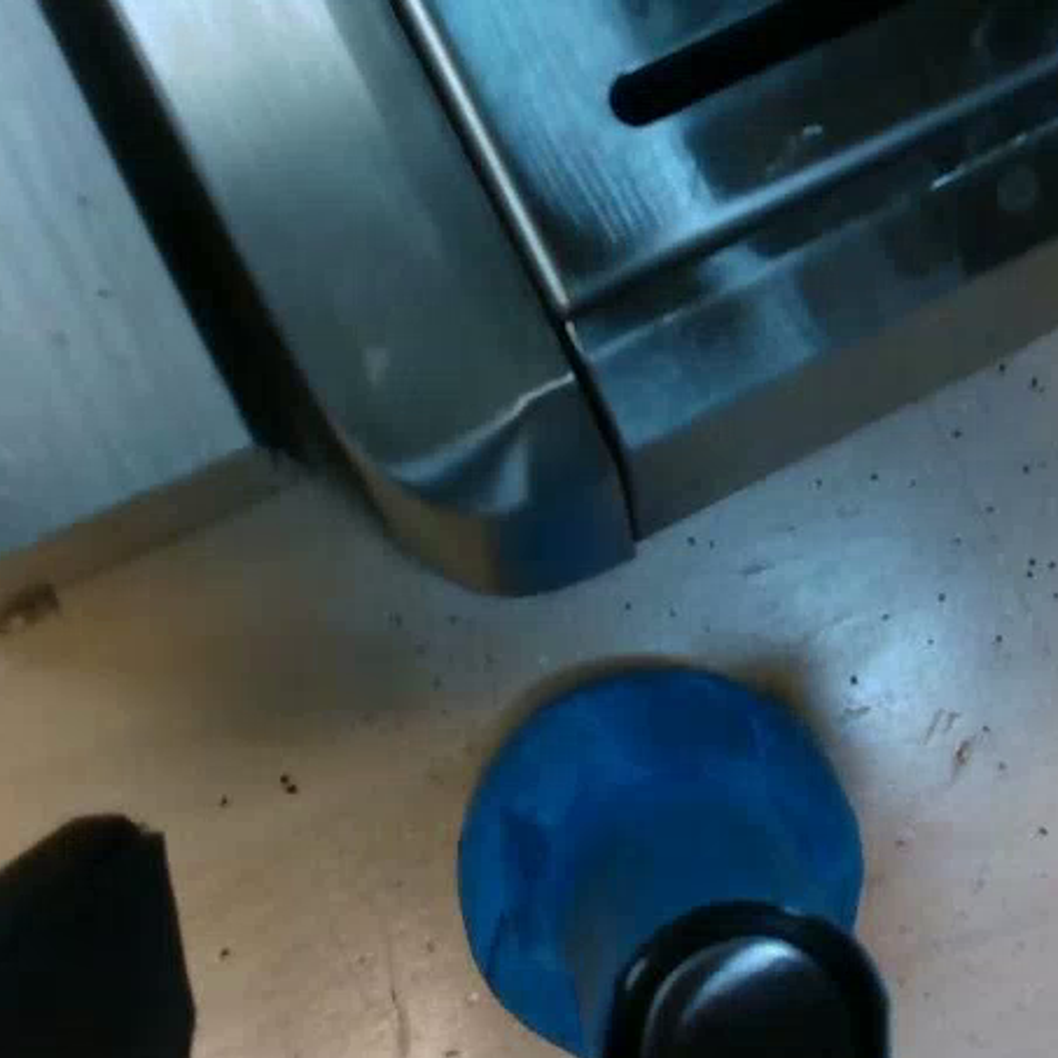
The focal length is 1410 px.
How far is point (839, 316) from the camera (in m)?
0.132
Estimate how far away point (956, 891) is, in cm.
18.9
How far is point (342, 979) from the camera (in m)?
0.180
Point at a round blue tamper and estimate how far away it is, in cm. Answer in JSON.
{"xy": [666, 869], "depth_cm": 13.2}
